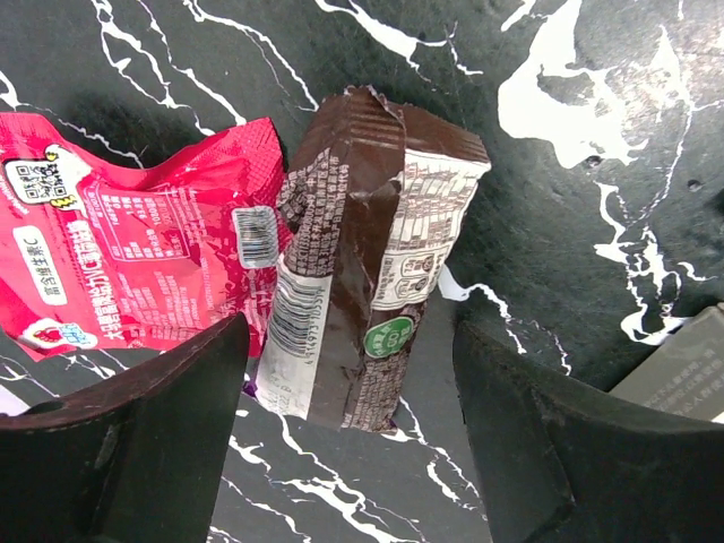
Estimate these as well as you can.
Which is the more faraway one, point 412,424 or point 516,198? Point 412,424.
Point 28,325 or point 137,491, farther from camera? Point 28,325.
the camera and point 126,363 less than 400 mm apart? (Y/N) Y.
Compute the norm of the vector from point 186,345 to point 412,424. 101 mm.
